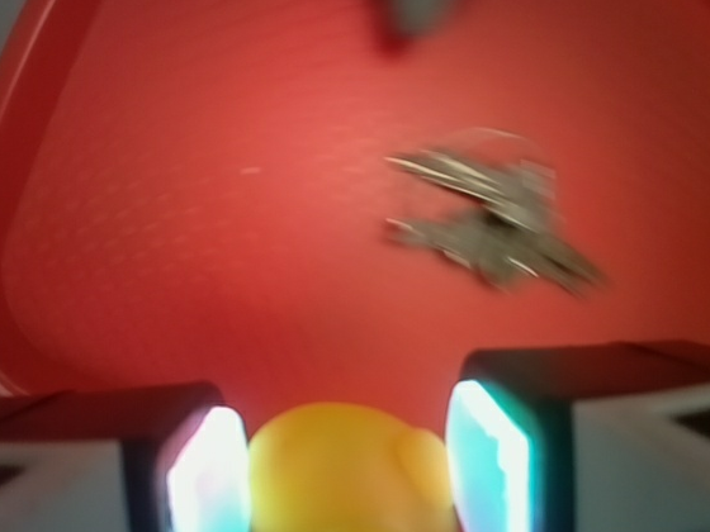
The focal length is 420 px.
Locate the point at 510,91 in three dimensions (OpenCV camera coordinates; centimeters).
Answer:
(5.9, -6.6, 15.6)

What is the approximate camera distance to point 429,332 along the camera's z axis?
167mm

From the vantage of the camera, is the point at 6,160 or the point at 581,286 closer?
the point at 6,160

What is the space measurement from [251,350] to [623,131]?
0.568 ft

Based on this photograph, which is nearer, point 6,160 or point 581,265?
point 6,160

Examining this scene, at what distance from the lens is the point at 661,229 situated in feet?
0.579

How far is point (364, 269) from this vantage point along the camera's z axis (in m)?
0.159

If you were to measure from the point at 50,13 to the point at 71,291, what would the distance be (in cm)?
9.3

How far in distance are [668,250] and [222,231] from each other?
18.9cm

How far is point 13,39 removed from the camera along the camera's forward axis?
0.116 meters

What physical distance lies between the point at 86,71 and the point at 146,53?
0.021 m

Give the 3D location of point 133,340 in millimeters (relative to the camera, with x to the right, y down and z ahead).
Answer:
(-82, 27, 150)

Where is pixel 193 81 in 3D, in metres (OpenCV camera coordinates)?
(-0.055, -0.063, 0.140)

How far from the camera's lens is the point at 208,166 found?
14.5 cm

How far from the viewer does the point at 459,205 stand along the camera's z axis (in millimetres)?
159

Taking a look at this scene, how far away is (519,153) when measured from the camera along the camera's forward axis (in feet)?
0.526

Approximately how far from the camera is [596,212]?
170 mm

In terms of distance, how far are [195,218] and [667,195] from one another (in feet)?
0.638

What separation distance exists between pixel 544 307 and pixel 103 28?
0.195 m

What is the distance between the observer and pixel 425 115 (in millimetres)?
153
